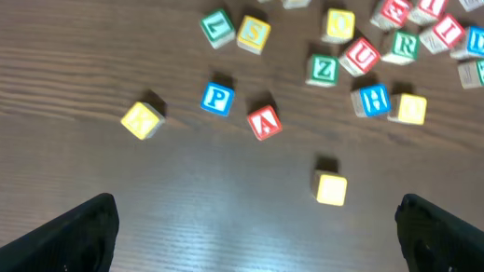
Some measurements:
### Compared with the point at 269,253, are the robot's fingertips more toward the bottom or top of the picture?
top

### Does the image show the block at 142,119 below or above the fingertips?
above

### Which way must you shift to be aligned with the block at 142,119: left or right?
left

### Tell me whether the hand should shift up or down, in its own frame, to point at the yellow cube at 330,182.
down

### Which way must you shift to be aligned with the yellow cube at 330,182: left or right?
right

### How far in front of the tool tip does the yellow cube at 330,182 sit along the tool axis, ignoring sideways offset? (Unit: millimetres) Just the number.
193

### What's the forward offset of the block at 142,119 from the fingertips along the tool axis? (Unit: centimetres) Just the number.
21.7

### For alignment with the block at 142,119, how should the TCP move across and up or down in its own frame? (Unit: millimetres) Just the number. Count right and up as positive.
[-122, -87]

